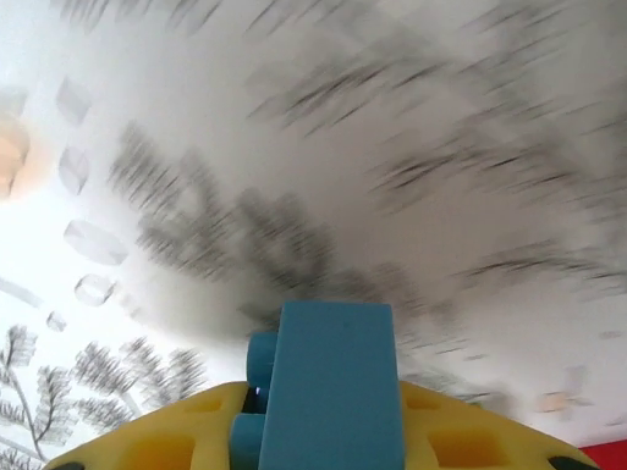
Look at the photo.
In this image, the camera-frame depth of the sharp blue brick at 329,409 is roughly 6.9 cm.
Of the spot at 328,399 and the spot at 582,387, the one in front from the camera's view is the spot at 328,399.
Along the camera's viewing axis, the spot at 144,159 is 8.1 cm out.
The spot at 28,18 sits 6.8 cm from the camera.
